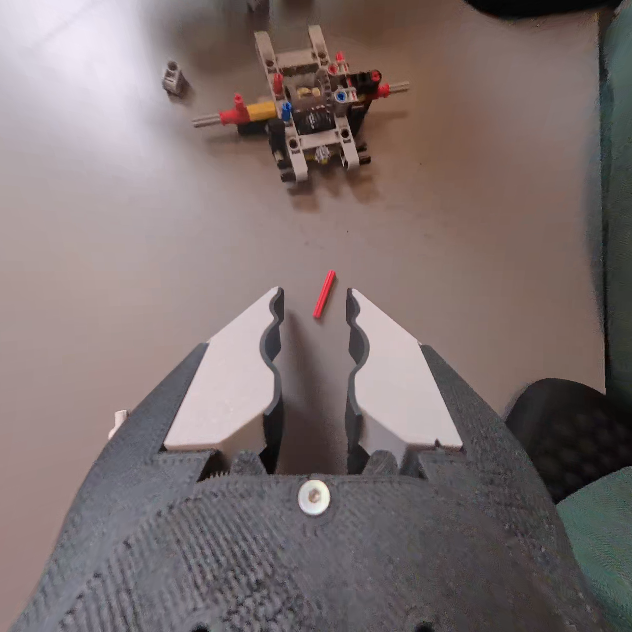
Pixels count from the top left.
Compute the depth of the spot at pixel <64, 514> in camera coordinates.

The picture puts the spot at pixel <64, 514> at a depth of 13 cm.

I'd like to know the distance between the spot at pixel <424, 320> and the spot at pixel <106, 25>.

Measured point to point, the spot at pixel <424, 320> and the spot at pixel <106, 25> are 26 cm apart.

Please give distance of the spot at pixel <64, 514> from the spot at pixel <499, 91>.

The 3D distance between the spot at pixel <64, 514> and the spot at pixel <499, 91> comes to 39 cm.

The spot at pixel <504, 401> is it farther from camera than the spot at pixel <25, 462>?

yes

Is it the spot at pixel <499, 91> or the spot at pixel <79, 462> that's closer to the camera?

Of the spot at pixel <499, 91> and the spot at pixel <79, 462>, the camera is closer to the spot at pixel <79, 462>.

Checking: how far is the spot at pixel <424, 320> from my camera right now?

In camera coordinates, the spot at pixel <424, 320> has a depth of 18 cm.

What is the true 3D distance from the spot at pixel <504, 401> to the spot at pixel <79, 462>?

The segment joining the spot at pixel <504, 401> and the spot at pixel <79, 462> has a length of 26 cm.

